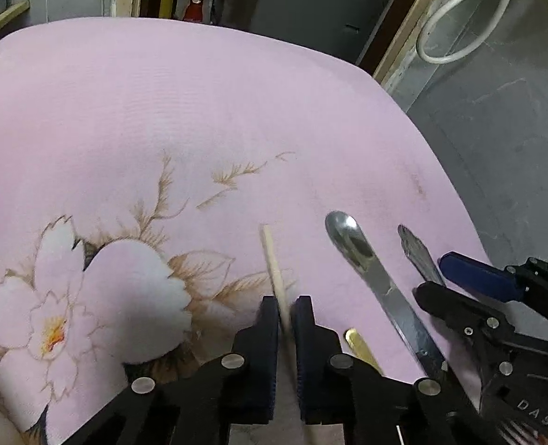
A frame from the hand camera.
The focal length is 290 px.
Would the pale wooden chopstick near (272, 258) be more than 8.3 inches from the camera in this shot? Answer yes or no.
No.

Is the spot at pixel (161, 37) more than 5 inches from where the picture was taken? Answer yes or no.
Yes.

Which sits further from the lens, the spot at pixel (73, 57) or the spot at pixel (168, 176)?
spot at pixel (73, 57)

Does the spot at pixel (391, 35) lie farther from the camera than the spot at pixel (173, 234)? Answer yes or no.
Yes.

Does the spot at pixel (453, 76) fall at a range of less than 10 inches from the camera? Answer yes or no.
No.

Could you estimate how far the spot at pixel (322, 176) is from the camera, in inches? Number only.
6.7

Please compute the straight-line distance between the spot at pixel (168, 176) and the pale wooden chopstick near (272, 258). Report lengths in inches. Number only.
2.6

